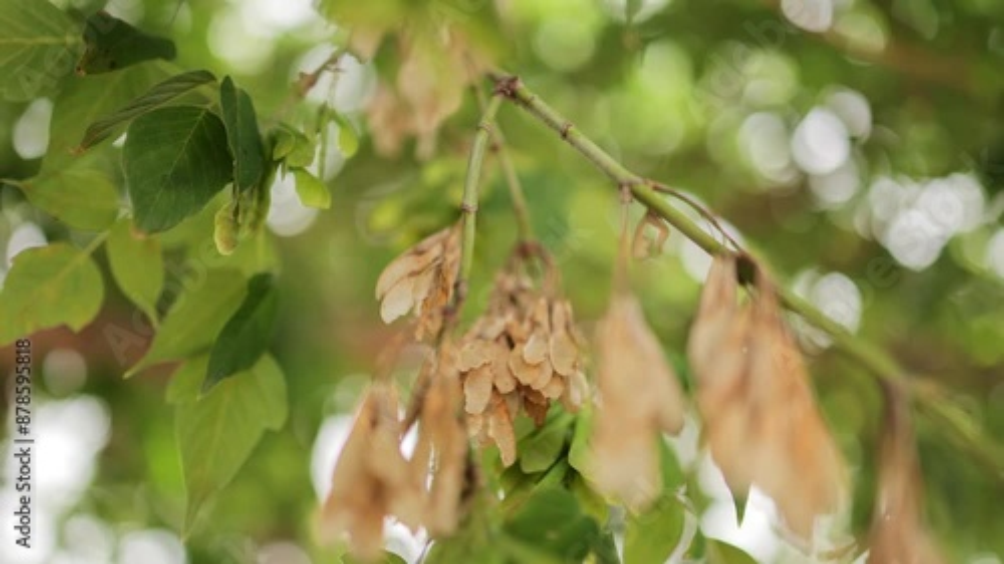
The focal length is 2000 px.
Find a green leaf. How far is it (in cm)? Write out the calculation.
Location: (225, 428)
Edges: (185, 528), (274, 360)
Size in the image = √((274 − 185)² + (528 − 360)²) = 190 px
Real size ≈ 6.5 cm
Distance from the camera = focal length × real size / size in the image = 2000 × 6.5 / 190 = 68.4 cm
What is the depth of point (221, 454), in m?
0.68
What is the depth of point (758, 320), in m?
0.51
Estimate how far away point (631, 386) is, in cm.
48.5
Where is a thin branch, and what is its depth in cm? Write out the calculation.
Location: (472, 197)
Edges: (454, 310), (492, 97)
Size in the image = √((492 − 454)² + (310 − 97)²) = 216 px
Real size ≈ 6.0 cm
Distance from the camera = focal length × real size / size in the image = 2000 × 6.0 / 216 = 55.6 cm
